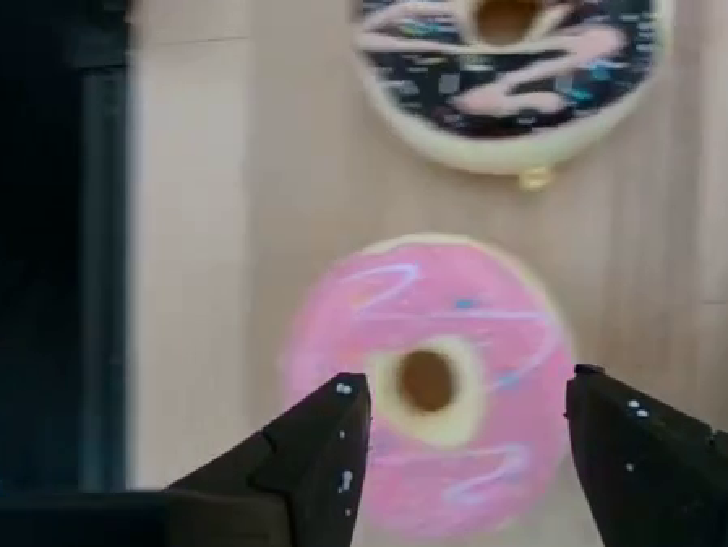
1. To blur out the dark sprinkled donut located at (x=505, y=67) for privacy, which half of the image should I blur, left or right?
Right.
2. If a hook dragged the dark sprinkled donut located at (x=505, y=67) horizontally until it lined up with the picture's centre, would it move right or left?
Left.
